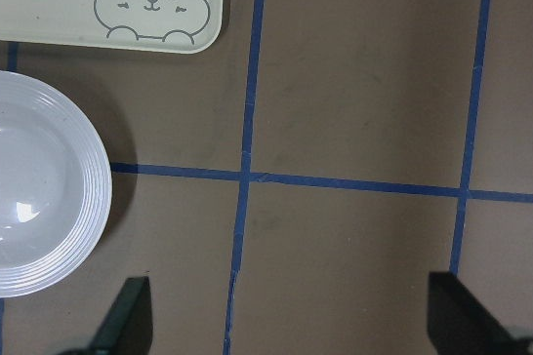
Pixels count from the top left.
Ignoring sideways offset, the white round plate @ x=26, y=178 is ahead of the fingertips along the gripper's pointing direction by 0.30 meters.
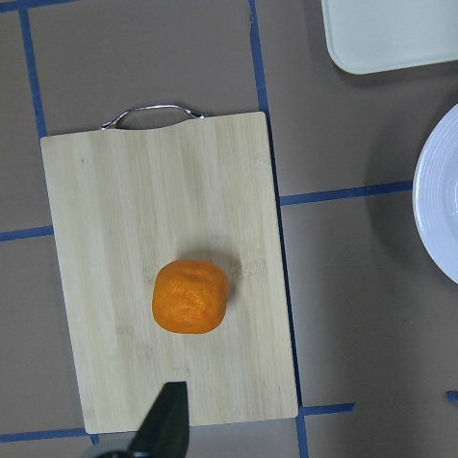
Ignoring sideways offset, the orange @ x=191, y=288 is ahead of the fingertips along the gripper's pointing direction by 0.25 meters.
